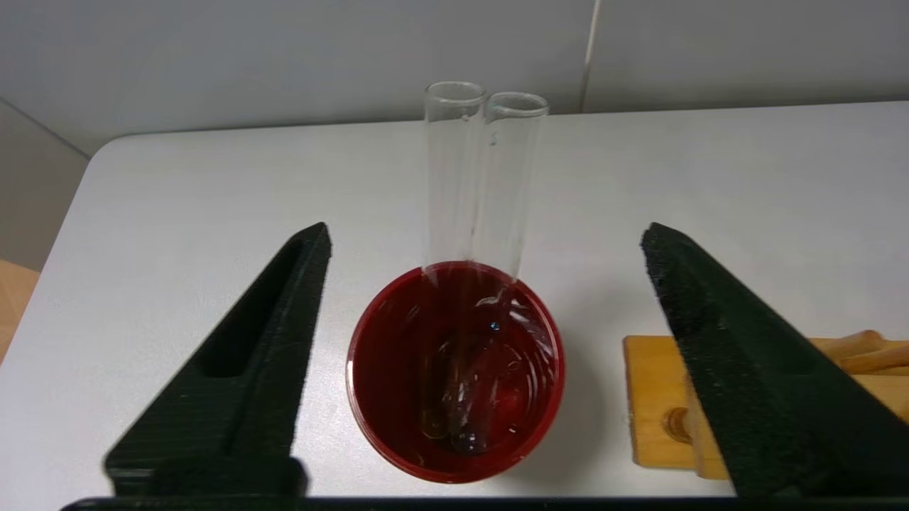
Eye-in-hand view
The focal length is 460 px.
### Estimate the cup located at (x=383, y=426)'s real width, not how big it looks in the image. Measure in centimeters. Roughly is fine. Return JSON.
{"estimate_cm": 8}

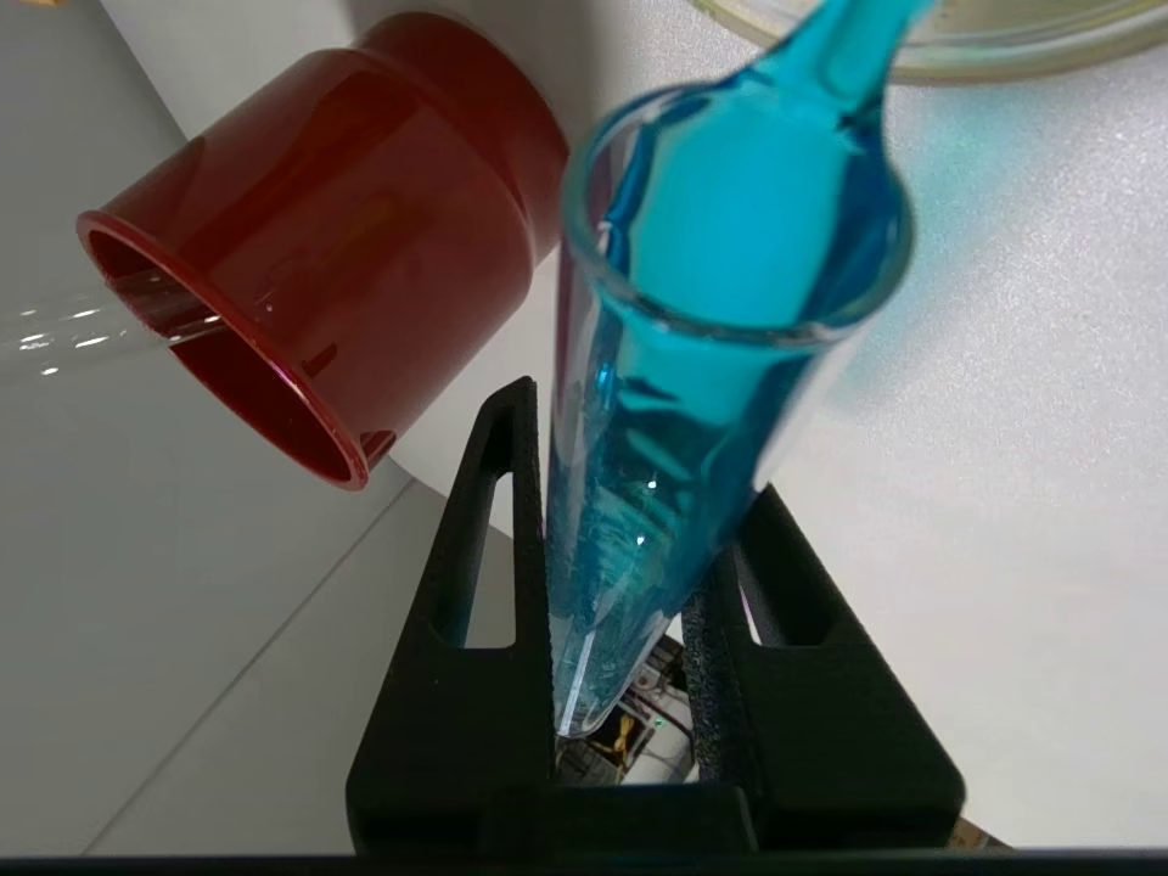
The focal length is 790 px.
### Estimate the dark red cup located at (x=351, y=243)'s real width, not how big it looks in the image. Measure in centimeters. Roughly is fine. Return JSON.
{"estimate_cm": 7}

